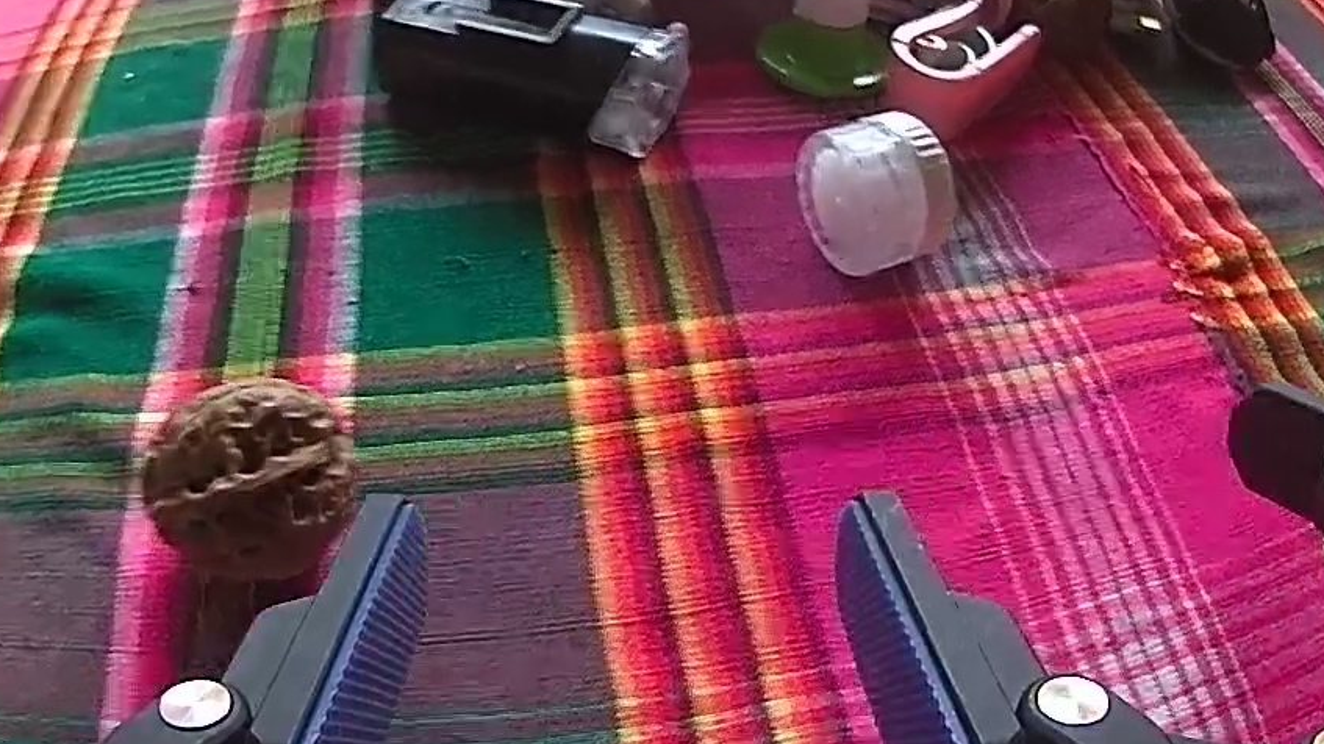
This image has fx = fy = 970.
**Suppose someone exchanges the positions of the black flashlight and the white round jar; where would the black flashlight sit relative to the white round jar in the photo, left or right?**
right

**A box must be placed so both the black flashlight and the white round jar are to its left in the image. Which one should it sit just beside, the white round jar or the black flashlight?**
the white round jar

**If this photo were rotated 180 degrees, which would then sit nearer the bottom edge, the white-and-green spool or the white round jar?**
the white-and-green spool

